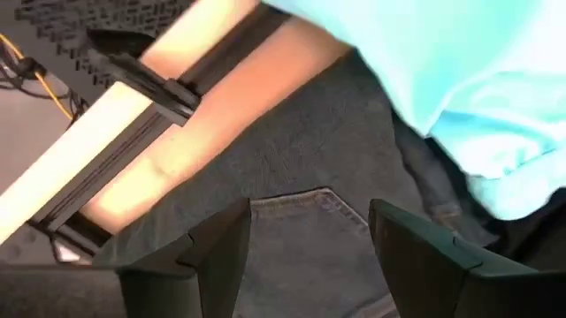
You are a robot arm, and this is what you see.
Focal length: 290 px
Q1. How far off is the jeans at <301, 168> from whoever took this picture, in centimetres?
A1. Looks like 19.5 centimetres.

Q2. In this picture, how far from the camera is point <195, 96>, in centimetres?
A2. The depth is 19.7 centimetres.

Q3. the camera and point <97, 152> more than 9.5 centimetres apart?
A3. yes

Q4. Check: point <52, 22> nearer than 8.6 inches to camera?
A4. no

